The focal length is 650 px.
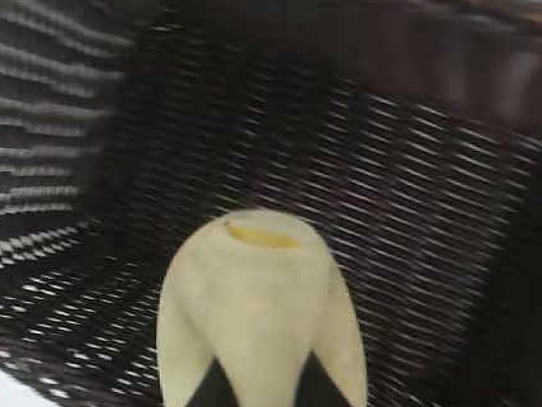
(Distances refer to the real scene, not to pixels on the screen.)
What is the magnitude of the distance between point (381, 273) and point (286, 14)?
0.128 metres

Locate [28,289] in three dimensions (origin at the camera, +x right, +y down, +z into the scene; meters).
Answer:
(-0.111, 0.039, 0.294)

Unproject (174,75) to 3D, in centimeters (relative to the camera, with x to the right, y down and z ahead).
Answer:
(-5.0, -6.7, 33.9)

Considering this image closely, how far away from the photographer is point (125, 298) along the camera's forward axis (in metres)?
0.307

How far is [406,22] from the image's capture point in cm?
22.3

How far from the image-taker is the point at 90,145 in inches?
13.52

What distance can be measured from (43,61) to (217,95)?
0.085m

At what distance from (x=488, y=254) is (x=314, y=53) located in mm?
122

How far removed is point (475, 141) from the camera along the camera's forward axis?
30.5cm

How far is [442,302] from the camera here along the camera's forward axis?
0.306 meters

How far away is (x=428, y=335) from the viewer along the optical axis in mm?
307

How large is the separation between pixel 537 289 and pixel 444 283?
39mm

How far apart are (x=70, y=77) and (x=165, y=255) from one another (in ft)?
0.330

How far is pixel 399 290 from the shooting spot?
0.311 m

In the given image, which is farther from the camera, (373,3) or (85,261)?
(85,261)

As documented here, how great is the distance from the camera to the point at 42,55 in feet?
0.990

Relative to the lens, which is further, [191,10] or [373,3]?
[191,10]

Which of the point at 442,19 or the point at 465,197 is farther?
the point at 465,197

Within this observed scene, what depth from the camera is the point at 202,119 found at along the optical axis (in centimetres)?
33.5

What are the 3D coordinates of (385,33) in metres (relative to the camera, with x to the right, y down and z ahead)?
(0.041, -0.062, 0.241)

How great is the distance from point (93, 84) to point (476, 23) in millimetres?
200
